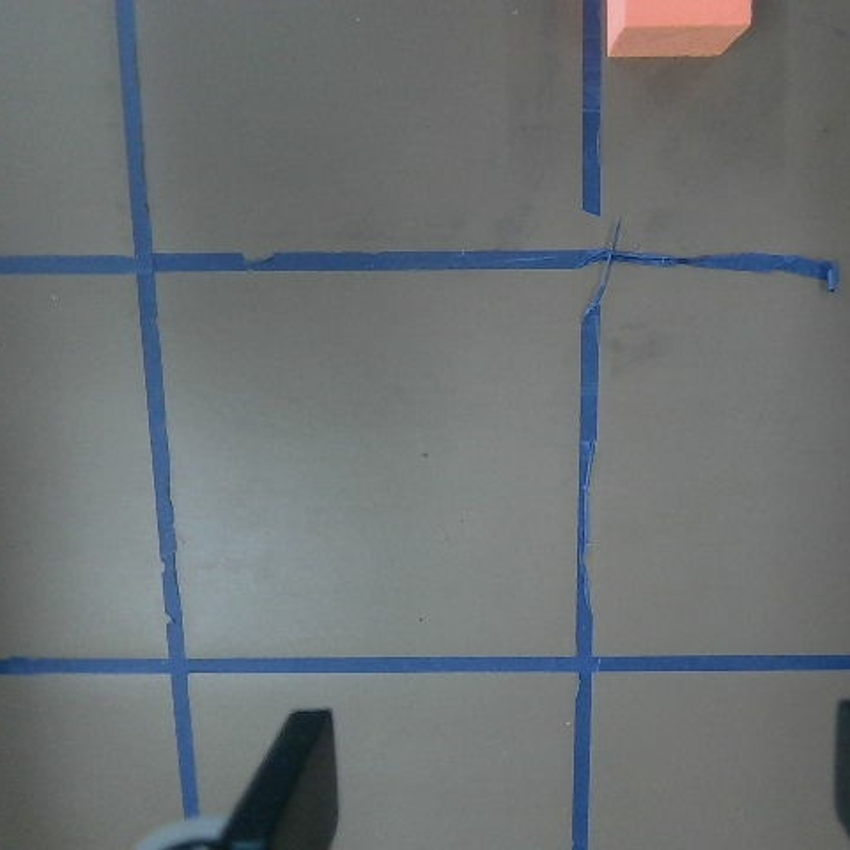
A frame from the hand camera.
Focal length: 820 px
[INFO] lateral gap to the orange block: 4.5cm to the right
